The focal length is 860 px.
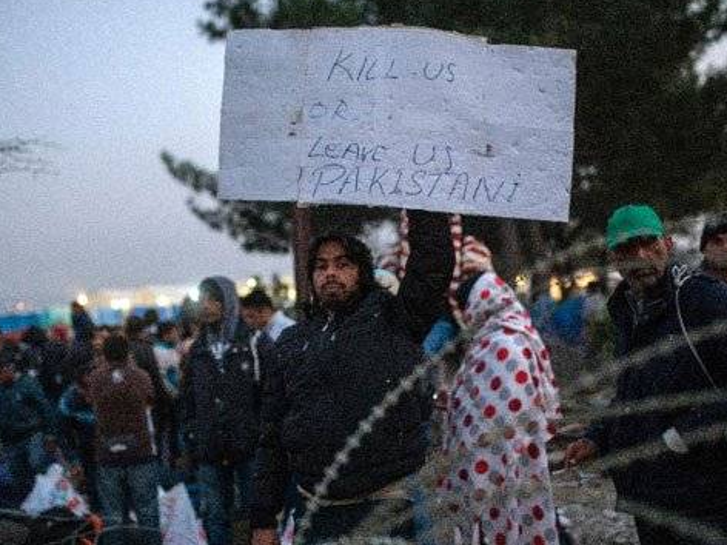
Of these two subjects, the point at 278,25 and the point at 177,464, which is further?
the point at 278,25

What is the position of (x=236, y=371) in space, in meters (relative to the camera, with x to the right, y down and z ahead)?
(-0.80, 0.62, 5.33)

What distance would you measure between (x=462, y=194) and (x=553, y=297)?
13451mm

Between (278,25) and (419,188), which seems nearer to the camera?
(419,188)

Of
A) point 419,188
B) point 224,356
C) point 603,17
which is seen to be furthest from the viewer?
point 603,17

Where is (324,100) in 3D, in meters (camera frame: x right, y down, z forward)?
(-0.12, -0.54, 2.68)

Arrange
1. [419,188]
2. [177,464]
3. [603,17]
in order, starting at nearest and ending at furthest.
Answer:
[419,188], [177,464], [603,17]

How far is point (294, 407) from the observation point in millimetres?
2799

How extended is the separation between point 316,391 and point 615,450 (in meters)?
1.21

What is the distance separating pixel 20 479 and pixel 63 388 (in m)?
1.94

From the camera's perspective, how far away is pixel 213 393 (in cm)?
535

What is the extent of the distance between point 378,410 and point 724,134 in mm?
15177

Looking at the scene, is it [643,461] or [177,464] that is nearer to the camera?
[643,461]

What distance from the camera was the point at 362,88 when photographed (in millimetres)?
2660

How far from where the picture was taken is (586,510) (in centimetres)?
576

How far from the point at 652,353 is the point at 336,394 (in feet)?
3.65

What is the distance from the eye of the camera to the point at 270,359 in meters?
2.94

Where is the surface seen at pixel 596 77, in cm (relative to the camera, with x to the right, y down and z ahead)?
(366, -306, 1366)

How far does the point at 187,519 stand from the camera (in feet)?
20.0

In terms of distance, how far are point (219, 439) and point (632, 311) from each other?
2971mm

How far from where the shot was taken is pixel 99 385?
6.31 m

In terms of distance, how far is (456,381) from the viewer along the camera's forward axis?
12.8 feet

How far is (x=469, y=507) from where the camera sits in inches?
145
